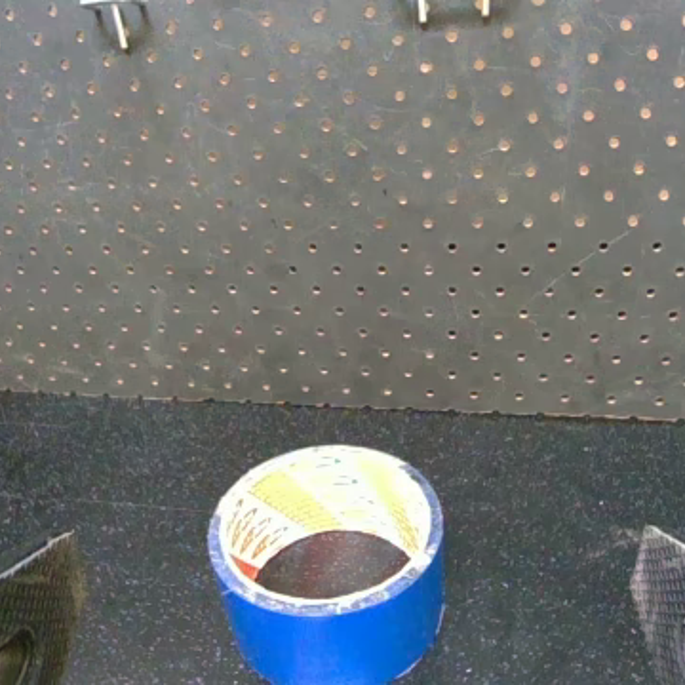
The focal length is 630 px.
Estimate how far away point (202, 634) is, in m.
0.26
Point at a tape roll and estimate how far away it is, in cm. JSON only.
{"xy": [326, 619], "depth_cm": 20.6}
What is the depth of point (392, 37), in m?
0.29
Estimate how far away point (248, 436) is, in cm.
37.3
